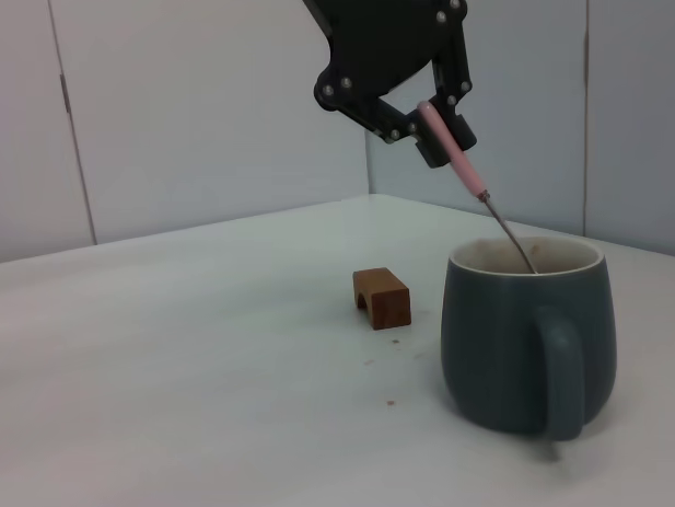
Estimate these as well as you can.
What's the depth to the spot at (574, 408) (centimetres)? 28.9
What's the distance to the spot at (567, 157) from the camera position (centimetres)? 69.2
Distance of the spot at (460, 268) from the lens (centimetres)? 33.0
In this photo, does the spot at (108, 334) lie less than 25 centimetres from the point the shot was taken from? Answer yes or no. No
